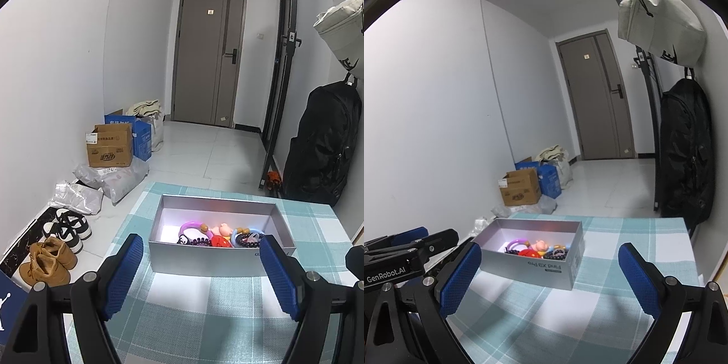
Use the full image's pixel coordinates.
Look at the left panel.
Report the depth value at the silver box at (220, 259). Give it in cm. 20.9
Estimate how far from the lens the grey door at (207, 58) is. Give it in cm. 205.6
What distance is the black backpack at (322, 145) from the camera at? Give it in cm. 42.8
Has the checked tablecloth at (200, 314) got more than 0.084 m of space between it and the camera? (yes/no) Yes
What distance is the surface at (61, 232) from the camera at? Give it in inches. 27.8
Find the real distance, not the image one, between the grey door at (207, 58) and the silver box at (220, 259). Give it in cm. 249.1
